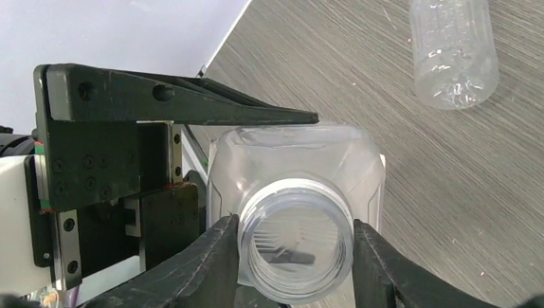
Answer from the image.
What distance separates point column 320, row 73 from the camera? 493 mm.
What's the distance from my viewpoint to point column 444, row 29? 316 mm.
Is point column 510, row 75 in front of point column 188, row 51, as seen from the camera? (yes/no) Yes.
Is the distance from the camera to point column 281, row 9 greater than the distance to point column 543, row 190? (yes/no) Yes.
